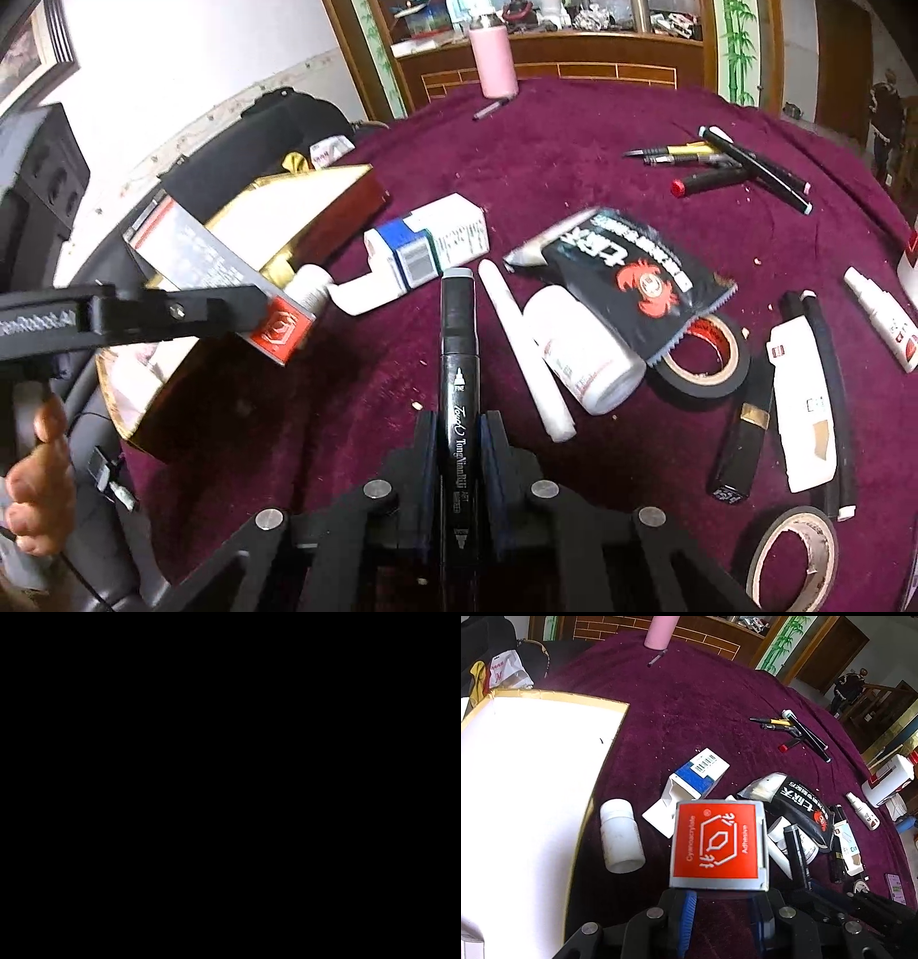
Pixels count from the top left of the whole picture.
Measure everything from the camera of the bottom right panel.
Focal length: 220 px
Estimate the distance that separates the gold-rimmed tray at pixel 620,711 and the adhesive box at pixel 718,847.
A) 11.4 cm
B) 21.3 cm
B) 21.3 cm
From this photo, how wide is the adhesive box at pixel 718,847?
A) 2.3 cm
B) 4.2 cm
B) 4.2 cm
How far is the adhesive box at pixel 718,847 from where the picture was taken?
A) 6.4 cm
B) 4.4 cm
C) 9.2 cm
C) 9.2 cm
